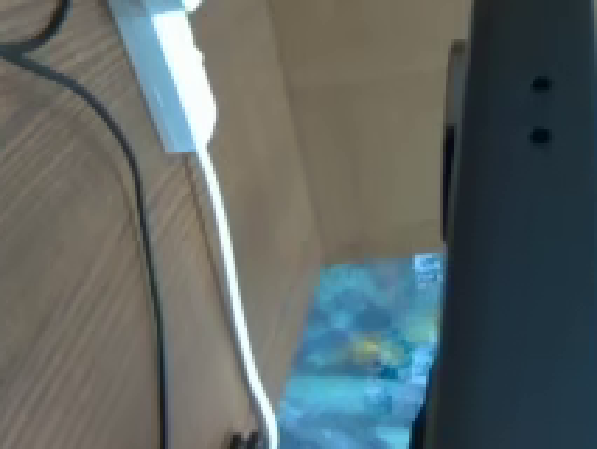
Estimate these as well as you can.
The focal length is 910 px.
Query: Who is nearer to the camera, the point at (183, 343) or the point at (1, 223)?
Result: The point at (1, 223).
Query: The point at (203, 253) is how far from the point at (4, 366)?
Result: 27cm.
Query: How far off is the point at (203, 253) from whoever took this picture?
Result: 68cm.
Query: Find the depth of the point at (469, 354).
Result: 7cm.
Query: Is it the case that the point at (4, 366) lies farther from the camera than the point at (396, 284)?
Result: No.
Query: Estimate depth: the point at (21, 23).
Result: 46cm.
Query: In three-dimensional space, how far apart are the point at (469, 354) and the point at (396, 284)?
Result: 103cm.
